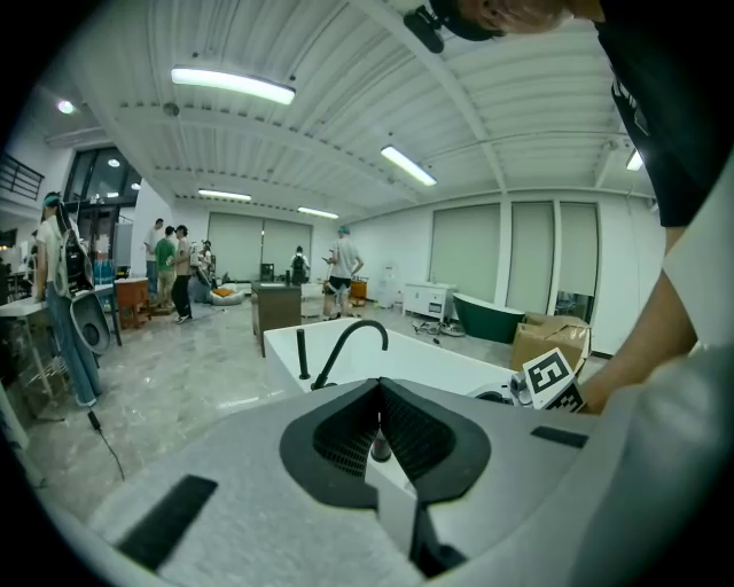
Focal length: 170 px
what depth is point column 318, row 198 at 4.22m.
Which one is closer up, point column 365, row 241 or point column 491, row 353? Point column 491, row 353 is closer to the camera.
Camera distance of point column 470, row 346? Estimated at 2.32m.
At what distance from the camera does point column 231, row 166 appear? 2.34m.
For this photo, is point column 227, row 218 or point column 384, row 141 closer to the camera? Point column 384, row 141 sits closer.
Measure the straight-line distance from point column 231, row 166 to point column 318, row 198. Best guess: 2.27m.
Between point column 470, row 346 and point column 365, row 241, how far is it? Roughly 4.16m.
